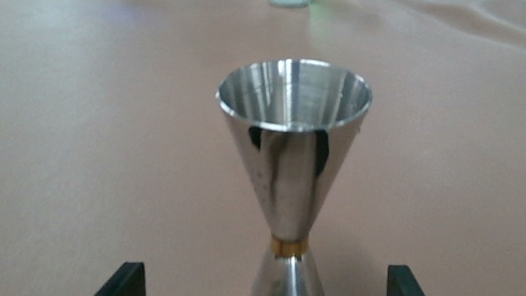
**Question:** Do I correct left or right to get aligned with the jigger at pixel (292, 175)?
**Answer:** right

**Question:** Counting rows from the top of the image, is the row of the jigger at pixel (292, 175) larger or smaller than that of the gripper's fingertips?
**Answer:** smaller

